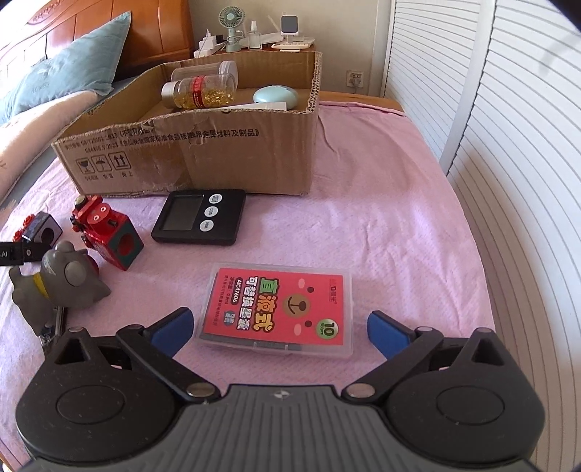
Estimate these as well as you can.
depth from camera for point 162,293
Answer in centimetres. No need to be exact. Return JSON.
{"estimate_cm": 17}
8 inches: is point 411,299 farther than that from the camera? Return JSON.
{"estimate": false}
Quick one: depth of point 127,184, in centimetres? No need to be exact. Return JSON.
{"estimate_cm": 22}
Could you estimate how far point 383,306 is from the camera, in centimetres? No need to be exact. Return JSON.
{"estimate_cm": 16}
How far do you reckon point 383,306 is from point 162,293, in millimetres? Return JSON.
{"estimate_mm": 145}
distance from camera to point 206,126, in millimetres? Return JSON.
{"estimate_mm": 171}
